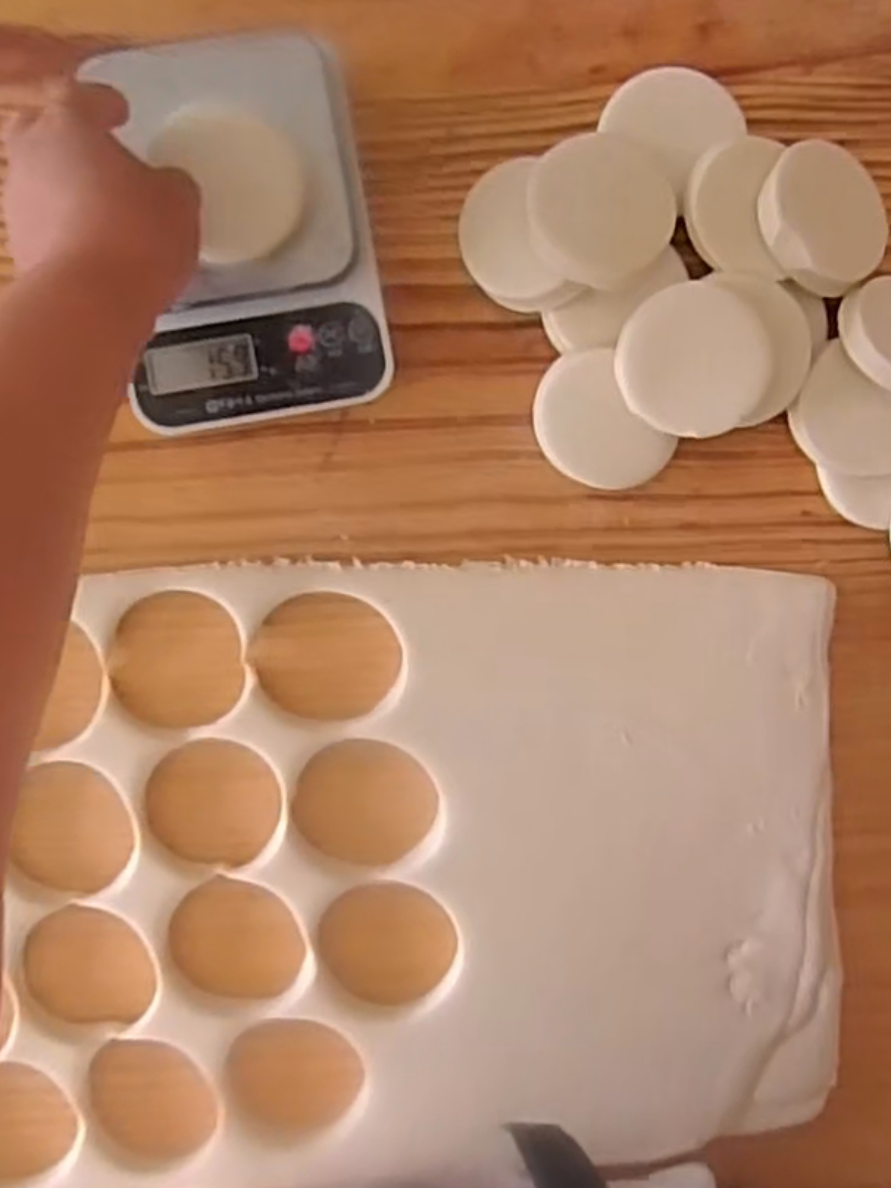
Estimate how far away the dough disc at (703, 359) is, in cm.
49.7
